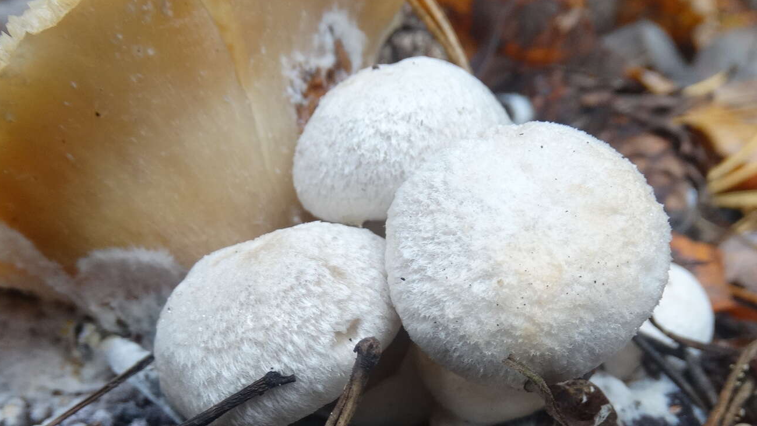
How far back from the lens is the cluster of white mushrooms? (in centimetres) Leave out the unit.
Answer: 9
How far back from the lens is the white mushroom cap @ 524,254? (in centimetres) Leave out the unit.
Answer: 8
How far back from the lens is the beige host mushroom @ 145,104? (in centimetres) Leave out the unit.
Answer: 11
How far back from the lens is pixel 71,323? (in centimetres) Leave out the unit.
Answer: 12
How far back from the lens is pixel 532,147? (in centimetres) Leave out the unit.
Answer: 9
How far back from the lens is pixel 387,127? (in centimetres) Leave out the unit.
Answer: 10
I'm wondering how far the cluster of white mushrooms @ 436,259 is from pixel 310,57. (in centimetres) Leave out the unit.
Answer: 5
